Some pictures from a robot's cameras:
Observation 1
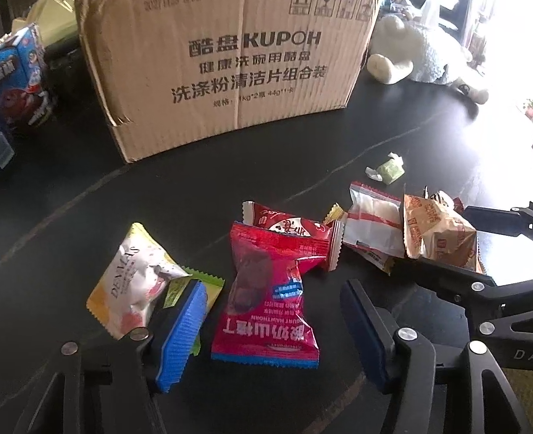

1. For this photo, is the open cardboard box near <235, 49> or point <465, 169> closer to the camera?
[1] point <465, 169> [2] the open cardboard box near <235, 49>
[2] the open cardboard box near <235, 49>
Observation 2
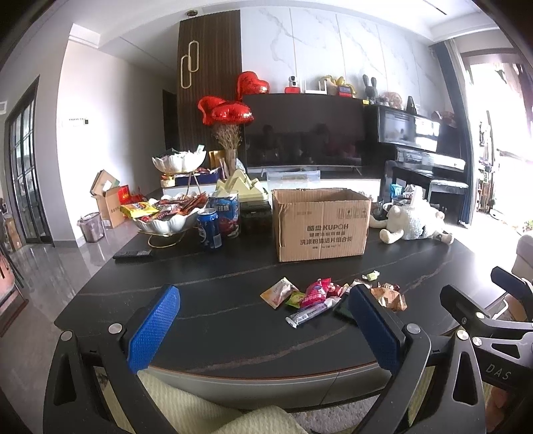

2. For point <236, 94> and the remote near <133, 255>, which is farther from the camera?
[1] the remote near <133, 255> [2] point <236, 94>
[2] point <236, 94>
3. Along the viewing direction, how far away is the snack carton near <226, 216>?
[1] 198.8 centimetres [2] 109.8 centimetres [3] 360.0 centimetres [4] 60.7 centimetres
[4] 60.7 centimetres
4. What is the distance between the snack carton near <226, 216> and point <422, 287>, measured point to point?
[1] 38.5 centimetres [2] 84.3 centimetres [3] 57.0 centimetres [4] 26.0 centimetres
[3] 57.0 centimetres
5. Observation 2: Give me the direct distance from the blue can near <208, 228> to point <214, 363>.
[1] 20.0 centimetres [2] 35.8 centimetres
[2] 35.8 centimetres
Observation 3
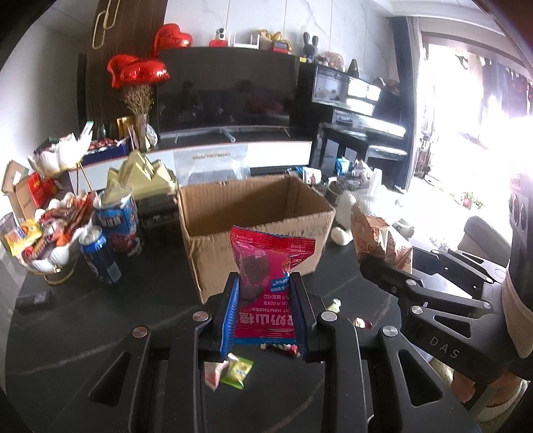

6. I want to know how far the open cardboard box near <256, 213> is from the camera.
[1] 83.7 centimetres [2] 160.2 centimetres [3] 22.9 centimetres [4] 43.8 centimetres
[4] 43.8 centimetres
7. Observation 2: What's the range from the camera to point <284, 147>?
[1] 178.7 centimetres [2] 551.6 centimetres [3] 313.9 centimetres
[1] 178.7 centimetres
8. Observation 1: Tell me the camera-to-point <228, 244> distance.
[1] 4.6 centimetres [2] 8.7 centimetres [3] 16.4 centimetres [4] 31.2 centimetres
[3] 16.4 centimetres
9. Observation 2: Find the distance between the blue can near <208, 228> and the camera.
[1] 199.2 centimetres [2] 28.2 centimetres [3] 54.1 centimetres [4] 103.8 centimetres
[3] 54.1 centimetres
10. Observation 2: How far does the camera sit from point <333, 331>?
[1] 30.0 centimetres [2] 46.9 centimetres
[1] 30.0 centimetres
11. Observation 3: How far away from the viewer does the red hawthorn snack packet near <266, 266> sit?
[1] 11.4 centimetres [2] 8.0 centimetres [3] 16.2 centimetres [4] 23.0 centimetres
[1] 11.4 centimetres
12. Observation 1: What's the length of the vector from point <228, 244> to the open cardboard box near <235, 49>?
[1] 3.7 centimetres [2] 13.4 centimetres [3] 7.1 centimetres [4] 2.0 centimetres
[2] 13.4 centimetres
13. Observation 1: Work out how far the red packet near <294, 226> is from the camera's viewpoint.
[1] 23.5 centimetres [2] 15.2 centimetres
[2] 15.2 centimetres
